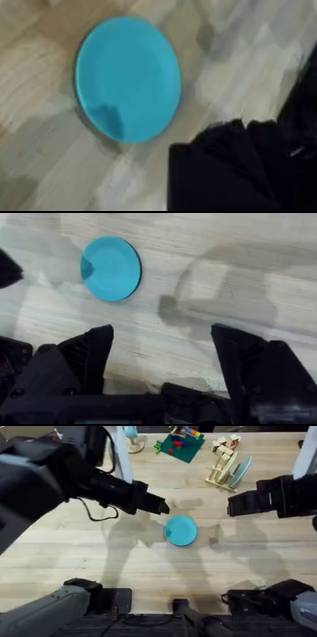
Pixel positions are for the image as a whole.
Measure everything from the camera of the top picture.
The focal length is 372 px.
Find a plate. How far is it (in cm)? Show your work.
Location: (129, 78)
Opposite edges: (127, 16), (127, 143)
Apparent span = 143 - 16 = 127 px
Physical span: about 11.5 cm
Distance = focal length * physical span / apparent span = 372 * 11.5 / 127 = 33.7 cm
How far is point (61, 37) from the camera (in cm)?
30.6
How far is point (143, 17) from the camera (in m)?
0.362
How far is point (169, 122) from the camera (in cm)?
37.6
